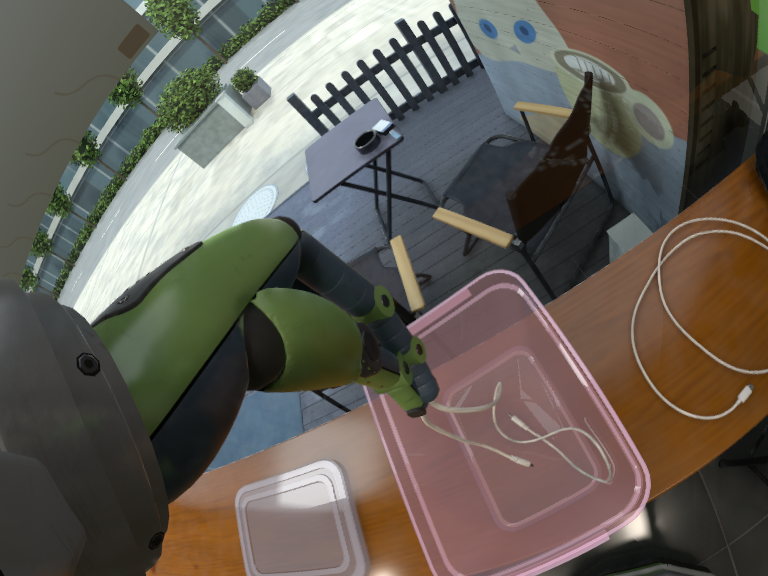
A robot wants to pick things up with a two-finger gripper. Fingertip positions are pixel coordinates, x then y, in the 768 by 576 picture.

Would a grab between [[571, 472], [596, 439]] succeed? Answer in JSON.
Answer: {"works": false, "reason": "off_balance"}

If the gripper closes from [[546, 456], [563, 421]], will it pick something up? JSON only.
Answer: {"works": true}

